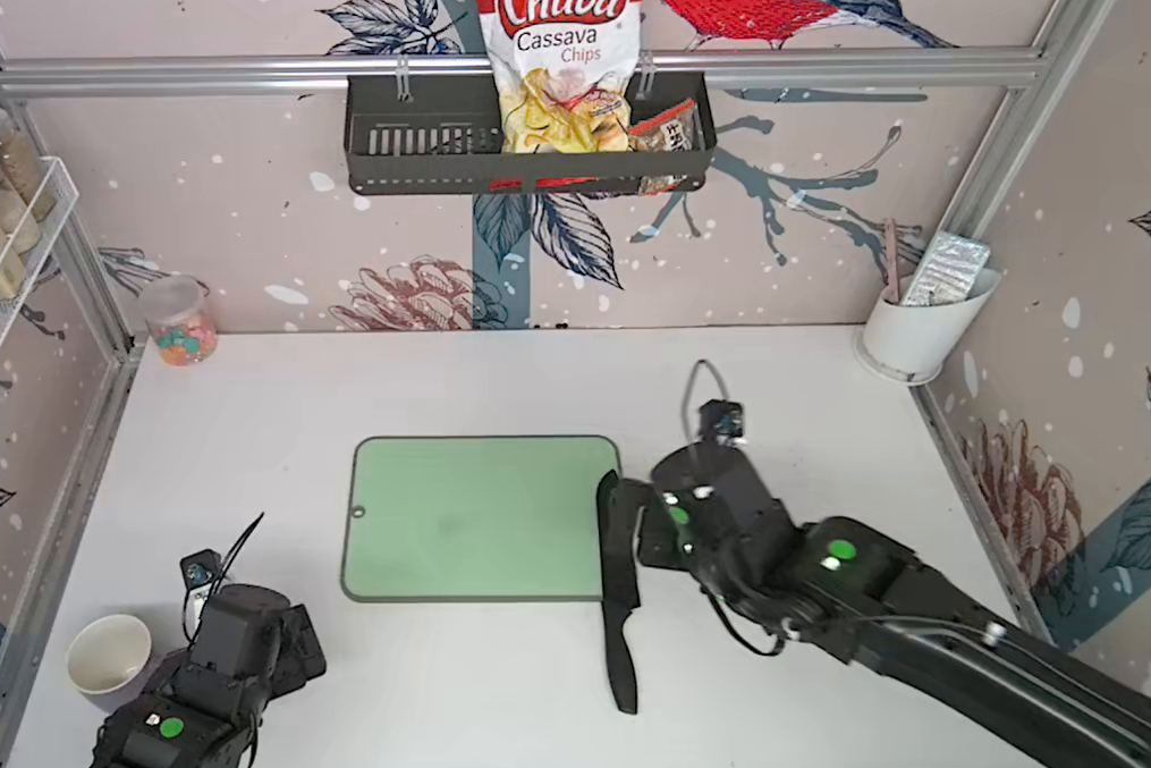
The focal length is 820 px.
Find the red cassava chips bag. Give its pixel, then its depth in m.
(560, 5), 0.805 m
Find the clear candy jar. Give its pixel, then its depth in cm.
(183, 328), 118.0 cm
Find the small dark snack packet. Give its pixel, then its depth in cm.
(675, 131), 86.9 cm
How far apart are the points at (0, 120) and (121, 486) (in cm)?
47.6
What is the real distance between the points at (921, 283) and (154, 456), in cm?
104.7
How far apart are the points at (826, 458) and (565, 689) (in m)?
0.47
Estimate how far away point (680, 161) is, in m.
0.89
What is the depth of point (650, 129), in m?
0.89
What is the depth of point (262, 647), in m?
0.64
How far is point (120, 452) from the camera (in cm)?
112.4
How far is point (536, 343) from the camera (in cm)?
127.2
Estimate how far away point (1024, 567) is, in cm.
101.5
